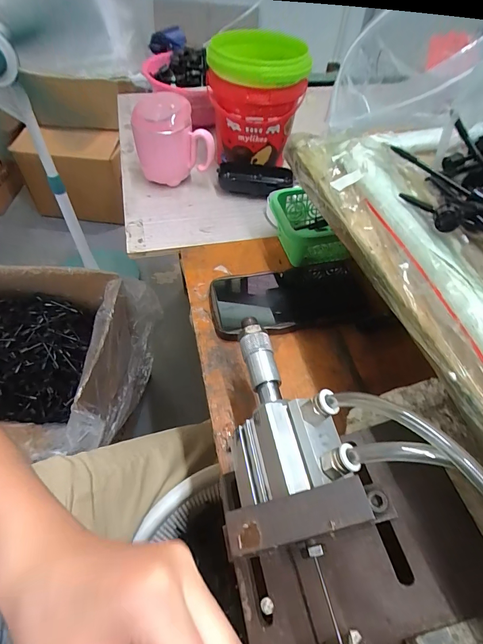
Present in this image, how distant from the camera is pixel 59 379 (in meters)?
0.756

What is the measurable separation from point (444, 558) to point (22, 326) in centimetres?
83.0

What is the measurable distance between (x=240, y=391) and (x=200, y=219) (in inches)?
10.25

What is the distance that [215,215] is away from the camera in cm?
47.1

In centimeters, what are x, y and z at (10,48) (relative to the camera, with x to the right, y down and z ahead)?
(-47.6, -56.4, 70.6)

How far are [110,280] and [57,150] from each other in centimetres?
91.4

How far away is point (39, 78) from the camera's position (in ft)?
3.313

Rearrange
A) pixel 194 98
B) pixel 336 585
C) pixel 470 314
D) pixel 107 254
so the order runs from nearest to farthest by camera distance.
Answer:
pixel 470 314 → pixel 336 585 → pixel 194 98 → pixel 107 254

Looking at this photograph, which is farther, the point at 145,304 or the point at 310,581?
the point at 145,304

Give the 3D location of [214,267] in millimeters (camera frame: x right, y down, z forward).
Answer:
(-32, -65, 406)

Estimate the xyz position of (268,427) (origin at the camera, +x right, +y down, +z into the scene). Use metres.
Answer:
(0.016, 0.063, 0.206)

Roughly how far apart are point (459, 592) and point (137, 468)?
1.128 ft

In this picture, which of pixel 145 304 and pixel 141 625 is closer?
pixel 141 625

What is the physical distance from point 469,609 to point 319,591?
0.079 metres

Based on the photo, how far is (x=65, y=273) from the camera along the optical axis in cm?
76.5

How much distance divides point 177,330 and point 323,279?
0.779 meters

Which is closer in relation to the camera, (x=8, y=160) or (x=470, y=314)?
(x=470, y=314)

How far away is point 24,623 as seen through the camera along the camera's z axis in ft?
0.470

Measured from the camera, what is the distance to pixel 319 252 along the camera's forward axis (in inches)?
15.46

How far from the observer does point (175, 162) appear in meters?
0.519

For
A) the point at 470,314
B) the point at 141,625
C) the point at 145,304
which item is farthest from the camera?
the point at 145,304

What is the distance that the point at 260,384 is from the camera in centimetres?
24.1

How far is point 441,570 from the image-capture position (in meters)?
0.195
